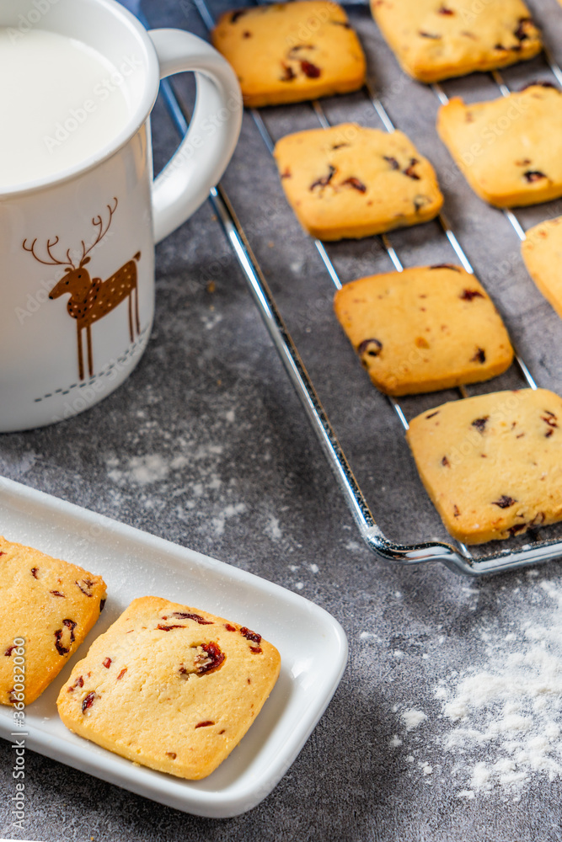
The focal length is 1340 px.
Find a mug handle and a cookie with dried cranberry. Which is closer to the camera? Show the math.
Mug handle: at (200, 132), depth ≈ 40.2 cm
Cookie with dried cranberry: at (169, 687), depth ≈ 33.8 cm
Depths: 33.8 < 40.2
Closer to the camera: cookie with dried cranberry
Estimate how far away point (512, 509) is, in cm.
38.7
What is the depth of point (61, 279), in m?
0.35
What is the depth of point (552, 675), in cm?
37.3
